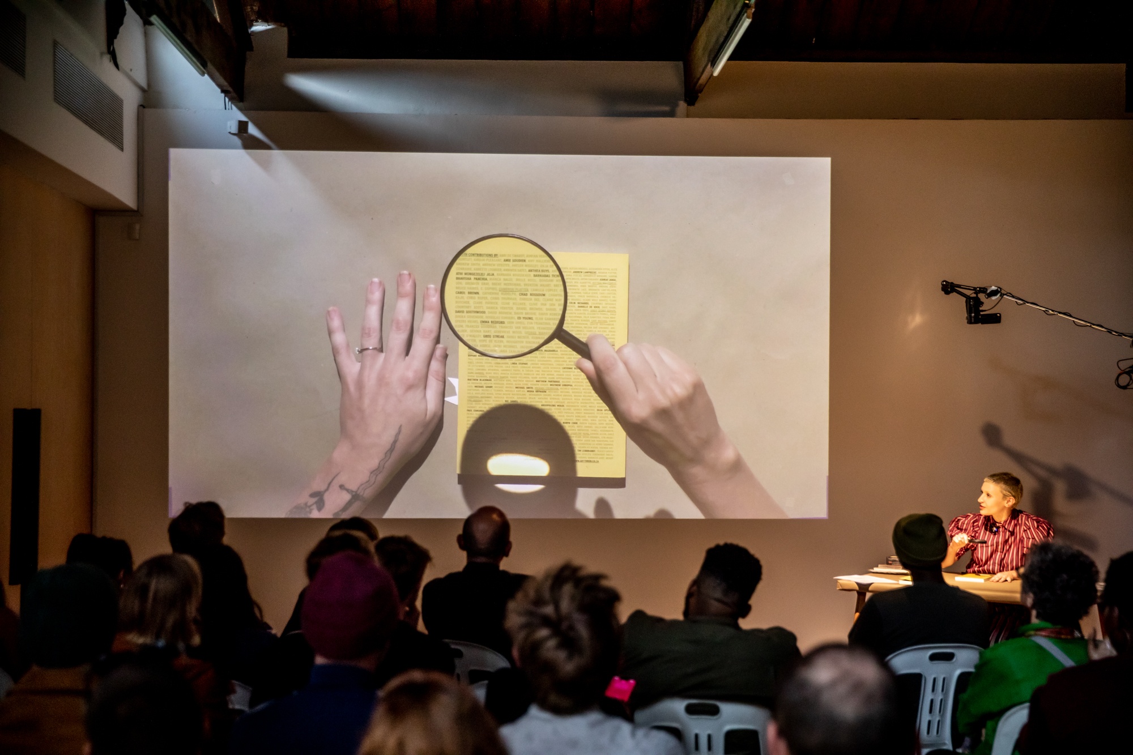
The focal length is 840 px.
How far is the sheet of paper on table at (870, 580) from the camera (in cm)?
444.9
